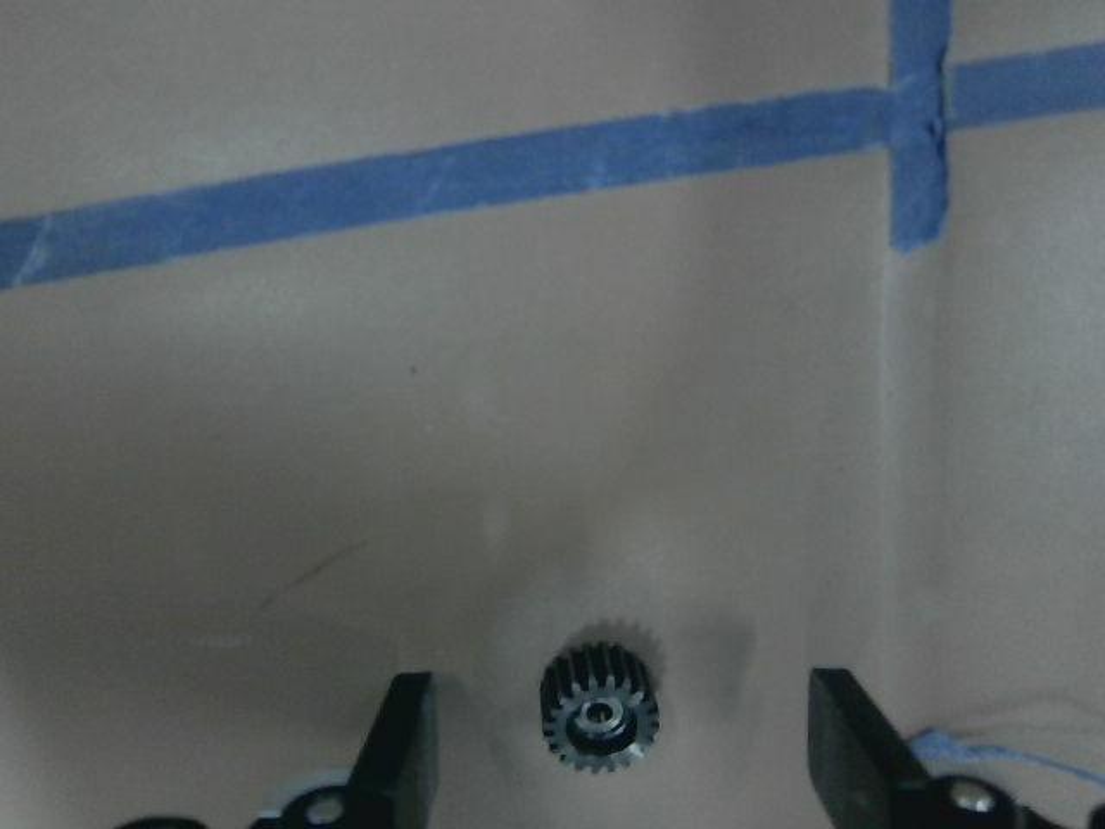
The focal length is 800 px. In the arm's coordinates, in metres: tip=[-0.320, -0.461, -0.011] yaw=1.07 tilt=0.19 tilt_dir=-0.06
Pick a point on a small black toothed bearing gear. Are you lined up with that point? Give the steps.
Small black toothed bearing gear: pixel (599, 715)
Going straight down, the gripper lands at: (619, 704)
Gap right in the picture ≈ -0.004 m
Gap up in the picture ≈ 0.001 m
Picture right, in the arm's axes = (cos(yaw), sin(yaw)) = (cos(1.07), sin(1.07)) = (0.480, 0.877)
Picture up, in the arm's axes = (-sin(yaw), cos(yaw)) = (-0.877, 0.480)
Move = gap right × picture right + gap up × picture up = -0.004 × (0.480, 0.877) + 0.001 × (-0.877, 0.480) = (-0.003, -0.003) m
New position = tip + move = (-0.320, -0.461) + (-0.003, -0.003) = (-0.323, -0.464) m
Length of the move = √((-0.003)² + (-0.003)²) = 0.004 m
Lined up (within 0.02 m)? 0.004 < 0.02, so yes
